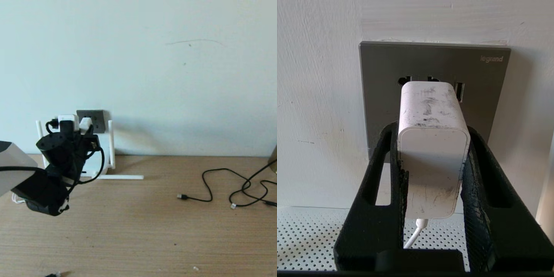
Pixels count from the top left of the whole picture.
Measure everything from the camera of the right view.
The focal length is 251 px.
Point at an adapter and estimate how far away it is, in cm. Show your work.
Pixel: (432, 153)
Edges: (398, 155), (467, 155)
Apparent size = 467 - 398 = 69 px
Real size ≈ 3.0 cm
Distance from the camera = focal length · real size / apparent size = 251 · 3.0 / 69 = 10.9 cm
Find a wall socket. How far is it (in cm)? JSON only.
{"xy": [480, 97], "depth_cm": 16.7}
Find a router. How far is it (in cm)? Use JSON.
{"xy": [292, 238], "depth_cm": 22.1}
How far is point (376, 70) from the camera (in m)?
0.160
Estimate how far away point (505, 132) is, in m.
0.191
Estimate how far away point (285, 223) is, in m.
0.234
